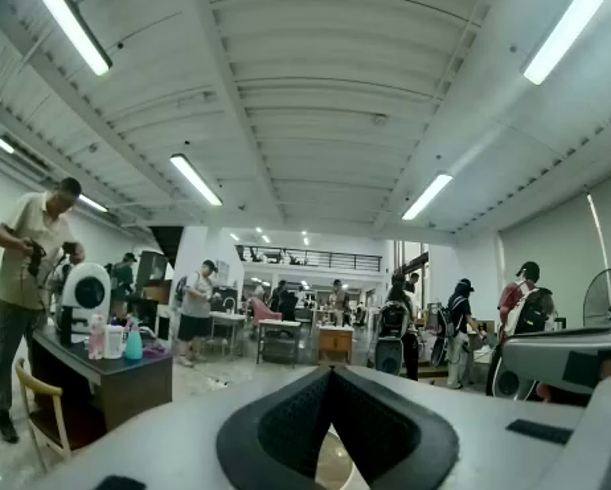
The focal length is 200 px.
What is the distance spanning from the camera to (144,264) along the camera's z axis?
4165 millimetres

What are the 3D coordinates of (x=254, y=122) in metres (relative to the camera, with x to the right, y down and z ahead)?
(-0.549, -1.287, 1.960)

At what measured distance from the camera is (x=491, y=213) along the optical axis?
263.6cm

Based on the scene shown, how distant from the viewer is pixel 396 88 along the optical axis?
1.359 meters

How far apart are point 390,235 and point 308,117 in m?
2.878

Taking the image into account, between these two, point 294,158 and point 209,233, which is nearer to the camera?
point 294,158

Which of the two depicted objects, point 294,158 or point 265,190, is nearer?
point 294,158

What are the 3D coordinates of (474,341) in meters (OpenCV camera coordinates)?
(2.503, 1.395, 2.159)

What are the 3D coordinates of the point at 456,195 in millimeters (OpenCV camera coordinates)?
(2267, -817, 2532)

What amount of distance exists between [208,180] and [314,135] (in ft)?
6.343

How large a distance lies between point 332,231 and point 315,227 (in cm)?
36.2

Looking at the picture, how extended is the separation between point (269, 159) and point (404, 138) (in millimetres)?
1625

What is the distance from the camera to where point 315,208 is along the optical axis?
11.935ft

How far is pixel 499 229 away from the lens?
2.635 meters

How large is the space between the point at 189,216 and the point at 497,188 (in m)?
5.719

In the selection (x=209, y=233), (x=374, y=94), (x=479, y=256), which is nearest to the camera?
(x=374, y=94)

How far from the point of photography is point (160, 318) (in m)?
3.188

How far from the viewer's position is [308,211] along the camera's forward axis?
3759 millimetres

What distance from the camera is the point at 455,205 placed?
2.787m

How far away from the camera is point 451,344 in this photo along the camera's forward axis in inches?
86.15

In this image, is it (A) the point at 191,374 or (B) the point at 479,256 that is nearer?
(A) the point at 191,374

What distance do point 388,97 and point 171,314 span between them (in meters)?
4.389

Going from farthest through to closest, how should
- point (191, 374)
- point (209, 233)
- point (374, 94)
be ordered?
point (209, 233), point (191, 374), point (374, 94)
